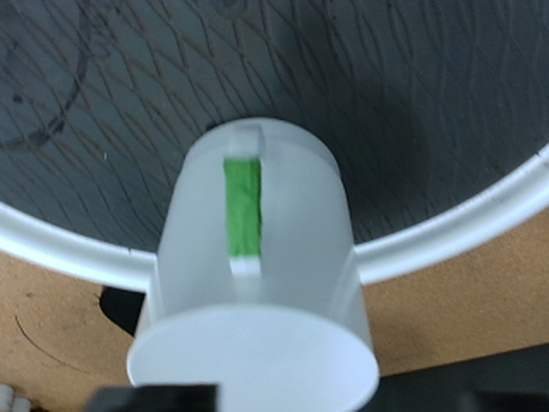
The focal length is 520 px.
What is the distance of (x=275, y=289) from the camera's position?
0.133m

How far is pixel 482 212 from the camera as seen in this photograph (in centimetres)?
21.5

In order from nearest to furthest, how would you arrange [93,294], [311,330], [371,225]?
1. [311,330]
2. [371,225]
3. [93,294]

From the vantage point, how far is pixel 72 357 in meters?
0.693

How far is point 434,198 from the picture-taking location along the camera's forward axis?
0.713 ft

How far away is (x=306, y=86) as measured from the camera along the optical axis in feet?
0.592

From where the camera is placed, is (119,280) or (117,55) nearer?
(117,55)

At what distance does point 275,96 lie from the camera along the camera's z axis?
7.23 inches

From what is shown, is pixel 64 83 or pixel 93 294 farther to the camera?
pixel 93 294

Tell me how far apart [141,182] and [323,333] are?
110 mm

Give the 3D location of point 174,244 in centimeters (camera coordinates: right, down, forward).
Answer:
(-3.3, 1.2, 16.0)

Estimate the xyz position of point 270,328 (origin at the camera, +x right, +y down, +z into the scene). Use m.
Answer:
(-0.003, 0.032, 0.136)

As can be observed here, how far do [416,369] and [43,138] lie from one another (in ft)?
2.154

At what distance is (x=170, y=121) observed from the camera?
192 millimetres

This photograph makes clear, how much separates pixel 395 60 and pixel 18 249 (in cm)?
17.1

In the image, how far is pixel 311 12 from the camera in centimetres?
16.2

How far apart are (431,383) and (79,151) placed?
64.9 centimetres

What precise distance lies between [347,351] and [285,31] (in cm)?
9.9

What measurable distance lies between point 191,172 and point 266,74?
4.3 centimetres

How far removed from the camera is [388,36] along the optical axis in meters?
0.168

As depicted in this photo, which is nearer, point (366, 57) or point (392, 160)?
point (366, 57)

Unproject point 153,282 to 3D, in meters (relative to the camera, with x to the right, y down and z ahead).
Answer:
(-0.039, 0.023, 0.157)

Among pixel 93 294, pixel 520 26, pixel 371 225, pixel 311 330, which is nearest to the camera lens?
pixel 311 330
